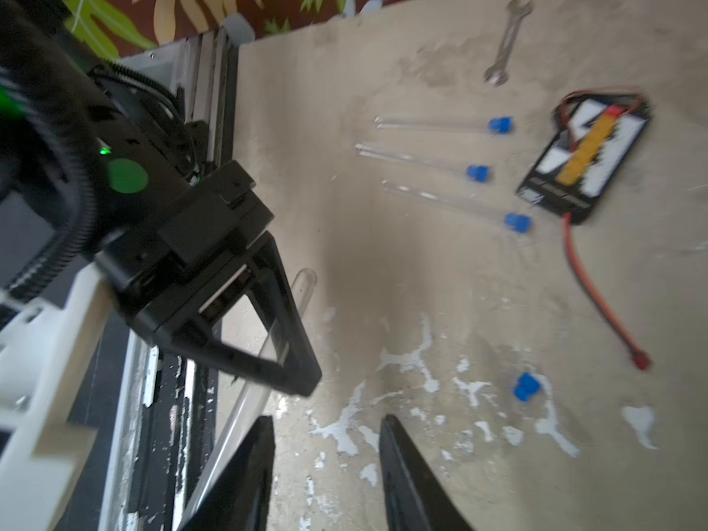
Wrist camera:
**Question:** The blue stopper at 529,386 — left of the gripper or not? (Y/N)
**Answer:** N

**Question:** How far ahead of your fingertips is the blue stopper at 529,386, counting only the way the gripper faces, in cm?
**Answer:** Looks like 12.3cm.

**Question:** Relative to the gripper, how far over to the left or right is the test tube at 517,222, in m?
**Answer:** Close to 0.194m right.

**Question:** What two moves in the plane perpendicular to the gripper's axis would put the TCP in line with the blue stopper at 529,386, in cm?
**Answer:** The gripper should go 17.3cm right and 11.3cm down.

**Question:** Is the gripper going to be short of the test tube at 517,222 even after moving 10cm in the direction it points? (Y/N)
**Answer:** Y

